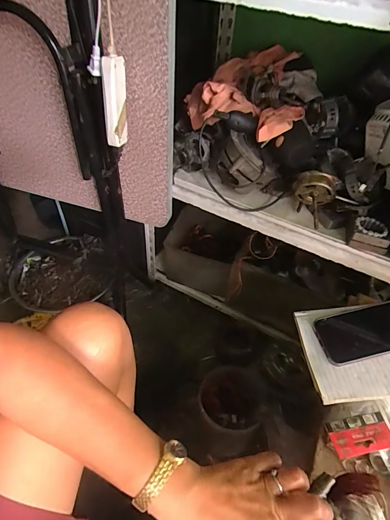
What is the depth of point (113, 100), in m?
0.531
